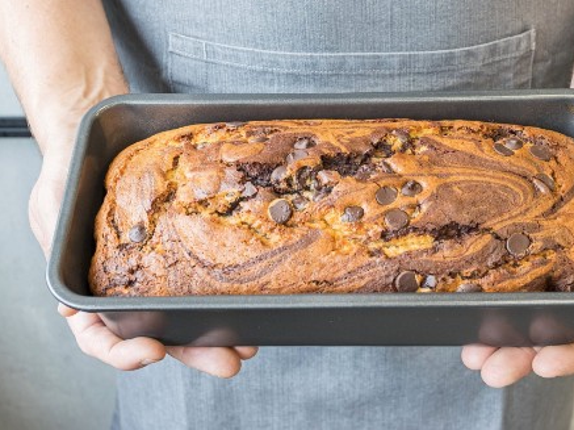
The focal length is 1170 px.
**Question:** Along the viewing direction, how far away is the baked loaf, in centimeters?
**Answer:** 57.5 centimetres

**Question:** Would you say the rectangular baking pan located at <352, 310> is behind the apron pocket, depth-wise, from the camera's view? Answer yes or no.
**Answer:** No

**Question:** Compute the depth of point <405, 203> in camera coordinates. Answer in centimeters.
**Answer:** 57.8 centimetres

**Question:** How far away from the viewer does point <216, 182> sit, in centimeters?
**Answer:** 58.8 centimetres

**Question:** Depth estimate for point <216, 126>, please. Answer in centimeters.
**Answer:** 61.4 centimetres

